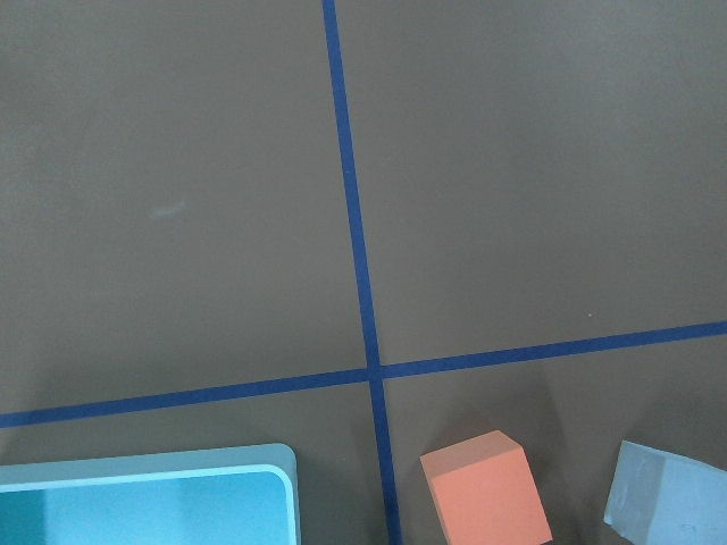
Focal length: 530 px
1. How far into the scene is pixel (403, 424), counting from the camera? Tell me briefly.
Pixel (403, 424) sits 392 millimeters from the camera.
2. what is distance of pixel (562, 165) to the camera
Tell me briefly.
The z-distance from the camera to pixel (562, 165) is 413 millimeters.
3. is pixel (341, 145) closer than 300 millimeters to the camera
no
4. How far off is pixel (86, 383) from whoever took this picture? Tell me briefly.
From the viewpoint of this photo, pixel (86, 383) is 388 millimeters away.
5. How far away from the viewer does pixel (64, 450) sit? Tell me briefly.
Measured from the camera, pixel (64, 450) is 383 millimeters away.
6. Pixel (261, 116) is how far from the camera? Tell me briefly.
From where the picture was taken, pixel (261, 116) is about 409 millimeters away.
